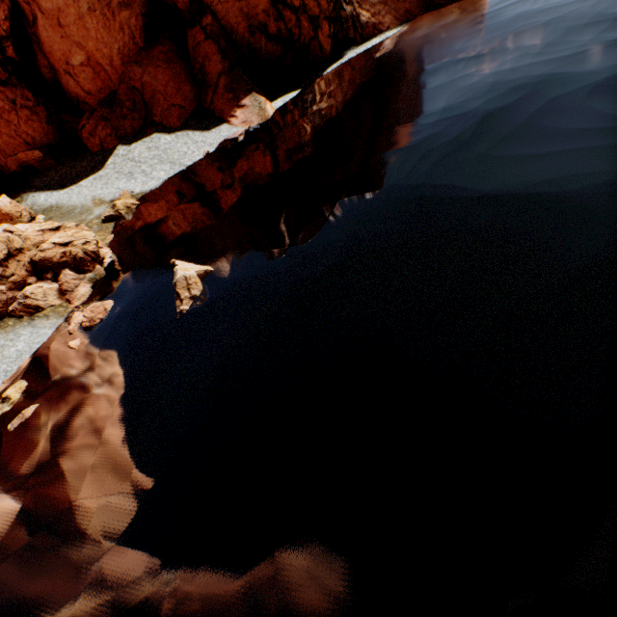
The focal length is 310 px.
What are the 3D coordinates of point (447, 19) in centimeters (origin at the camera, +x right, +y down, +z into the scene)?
(1163, -2410, 2575)

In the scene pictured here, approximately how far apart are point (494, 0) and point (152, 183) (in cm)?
3093

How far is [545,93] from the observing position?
13461 mm

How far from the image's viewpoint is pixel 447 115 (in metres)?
15.2

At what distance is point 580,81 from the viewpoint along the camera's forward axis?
13078mm

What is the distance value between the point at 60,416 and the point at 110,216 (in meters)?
15.9

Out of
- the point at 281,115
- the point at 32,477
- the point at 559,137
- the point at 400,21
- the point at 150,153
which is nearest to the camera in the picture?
the point at 32,477

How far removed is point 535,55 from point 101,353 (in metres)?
25.3

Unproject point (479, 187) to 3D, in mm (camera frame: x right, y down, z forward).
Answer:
(6076, -4296, 10953)

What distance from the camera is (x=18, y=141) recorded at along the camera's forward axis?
1257 inches

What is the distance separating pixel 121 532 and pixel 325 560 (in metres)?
5.13

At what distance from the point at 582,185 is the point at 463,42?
728 inches

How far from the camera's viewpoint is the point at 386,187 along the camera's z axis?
12969 millimetres

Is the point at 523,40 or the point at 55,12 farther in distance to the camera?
the point at 55,12

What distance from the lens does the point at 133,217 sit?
21.1 meters

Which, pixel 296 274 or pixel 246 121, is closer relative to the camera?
pixel 296 274

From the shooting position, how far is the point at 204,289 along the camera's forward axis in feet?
41.9

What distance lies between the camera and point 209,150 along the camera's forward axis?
976 inches

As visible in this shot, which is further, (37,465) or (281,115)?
(281,115)

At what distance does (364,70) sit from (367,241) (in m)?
21.4

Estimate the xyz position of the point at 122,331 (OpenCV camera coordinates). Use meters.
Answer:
(-7.73, 0.94, 12.84)

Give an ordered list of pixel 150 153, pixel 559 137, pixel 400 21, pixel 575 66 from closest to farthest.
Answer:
pixel 559 137, pixel 575 66, pixel 150 153, pixel 400 21

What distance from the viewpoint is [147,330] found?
1234 cm
